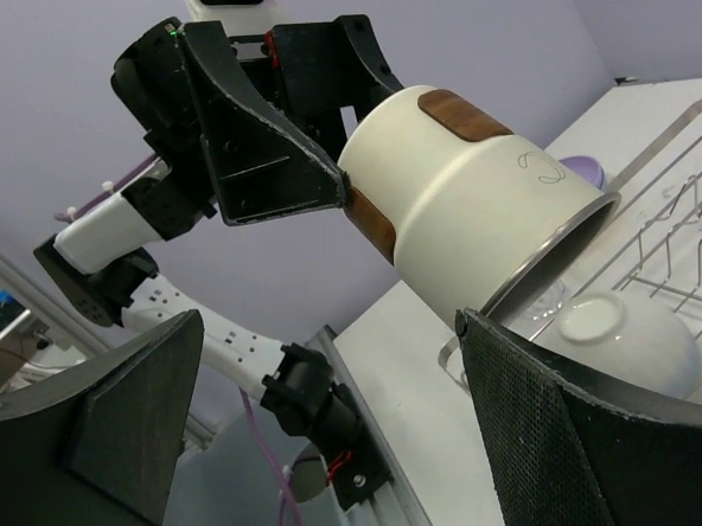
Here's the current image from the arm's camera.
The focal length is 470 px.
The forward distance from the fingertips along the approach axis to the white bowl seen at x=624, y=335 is 9.9 cm.
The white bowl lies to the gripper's right.
